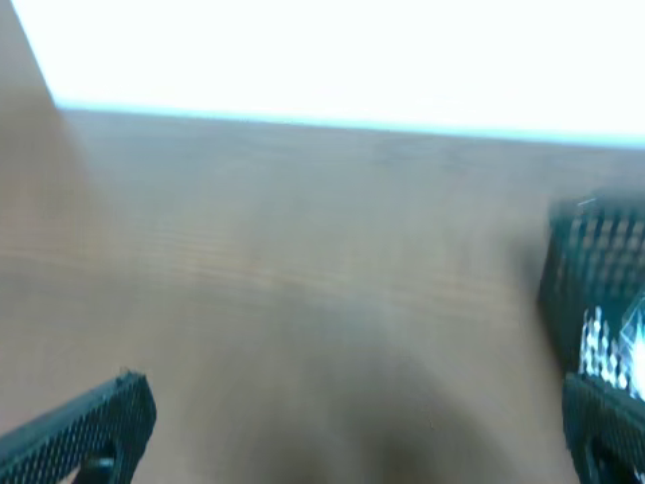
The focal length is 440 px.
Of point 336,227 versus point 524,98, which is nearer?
point 336,227

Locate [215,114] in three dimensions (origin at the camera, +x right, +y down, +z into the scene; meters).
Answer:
(-0.158, -0.190, 0.662)

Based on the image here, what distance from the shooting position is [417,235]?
0.430 m

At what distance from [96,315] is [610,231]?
16.13 inches

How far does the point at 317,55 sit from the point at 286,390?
462 mm

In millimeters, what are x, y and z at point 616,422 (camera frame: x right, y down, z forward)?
(50, 31, 70)

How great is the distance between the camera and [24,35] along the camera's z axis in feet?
2.135

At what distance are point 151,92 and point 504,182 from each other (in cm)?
53.0

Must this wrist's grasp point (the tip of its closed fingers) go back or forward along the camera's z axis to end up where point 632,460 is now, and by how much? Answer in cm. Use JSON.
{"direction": "back", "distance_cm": 2.8}

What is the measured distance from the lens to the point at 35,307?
37.3cm

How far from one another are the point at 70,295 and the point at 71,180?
20.2cm

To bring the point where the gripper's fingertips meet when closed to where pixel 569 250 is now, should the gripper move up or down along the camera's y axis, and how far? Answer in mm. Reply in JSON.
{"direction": "up", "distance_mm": 28}

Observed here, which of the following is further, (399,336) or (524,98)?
(524,98)

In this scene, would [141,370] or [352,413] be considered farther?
[141,370]

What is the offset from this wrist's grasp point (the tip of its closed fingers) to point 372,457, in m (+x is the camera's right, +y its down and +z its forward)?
(0.026, 0.099, 0.171)

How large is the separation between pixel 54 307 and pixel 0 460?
35.6 centimetres

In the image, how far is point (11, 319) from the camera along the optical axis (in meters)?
0.363

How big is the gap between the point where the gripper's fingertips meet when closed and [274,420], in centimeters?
21.3

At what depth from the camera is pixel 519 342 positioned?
328 millimetres

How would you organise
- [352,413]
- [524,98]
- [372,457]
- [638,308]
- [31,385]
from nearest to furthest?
[372,457]
[352,413]
[31,385]
[638,308]
[524,98]

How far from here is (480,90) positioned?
1.911ft

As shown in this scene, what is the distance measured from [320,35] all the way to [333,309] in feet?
1.302

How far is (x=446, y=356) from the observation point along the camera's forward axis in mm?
320

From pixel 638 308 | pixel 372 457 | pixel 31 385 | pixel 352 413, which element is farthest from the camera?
pixel 638 308

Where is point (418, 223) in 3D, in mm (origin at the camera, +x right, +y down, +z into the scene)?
(99, -19, 445)

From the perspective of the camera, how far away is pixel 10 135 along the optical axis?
0.620 metres

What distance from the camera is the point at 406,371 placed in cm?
31.2
